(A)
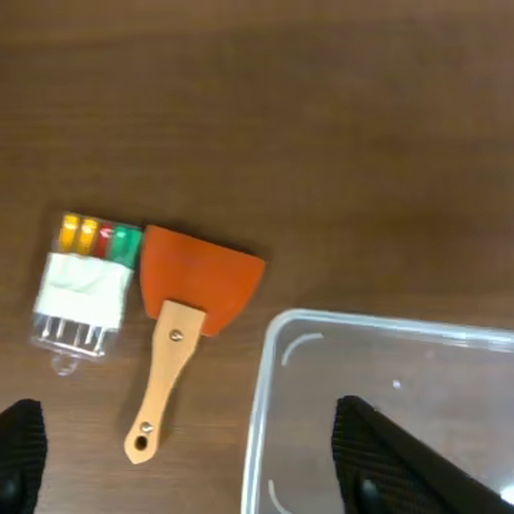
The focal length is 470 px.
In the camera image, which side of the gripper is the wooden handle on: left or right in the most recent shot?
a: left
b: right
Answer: a
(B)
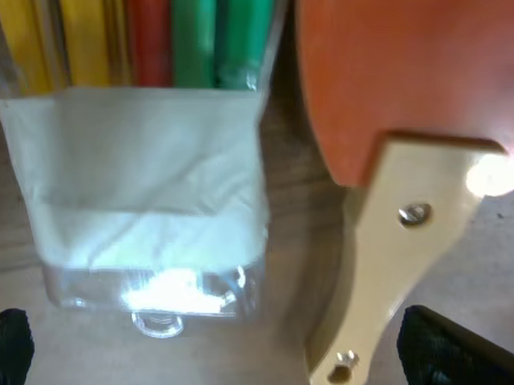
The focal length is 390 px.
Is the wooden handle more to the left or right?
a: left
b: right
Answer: b
